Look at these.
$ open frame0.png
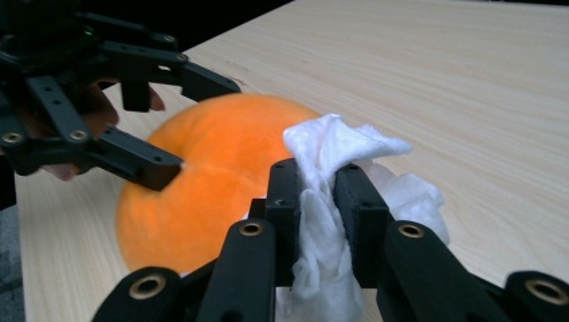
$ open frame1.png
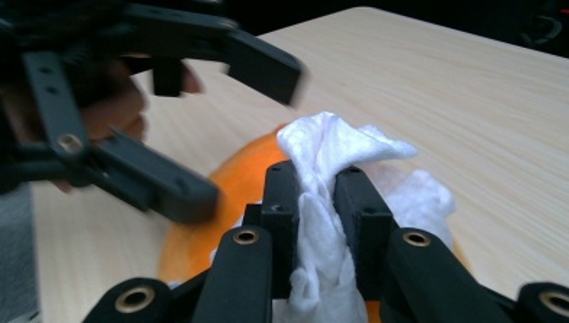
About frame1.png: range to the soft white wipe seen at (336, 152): 102 millimeters
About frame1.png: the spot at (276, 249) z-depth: 75 millimeters
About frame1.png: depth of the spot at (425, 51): 448 millimeters
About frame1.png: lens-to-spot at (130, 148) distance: 100 millimeters
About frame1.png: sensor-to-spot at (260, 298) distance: 52 millimeters
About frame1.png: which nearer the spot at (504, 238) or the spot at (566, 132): The spot at (504, 238)
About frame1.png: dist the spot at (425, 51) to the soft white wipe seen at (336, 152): 420 millimeters
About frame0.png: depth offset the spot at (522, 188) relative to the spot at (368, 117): -83 millimeters
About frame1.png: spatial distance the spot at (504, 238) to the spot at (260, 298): 222 millimeters
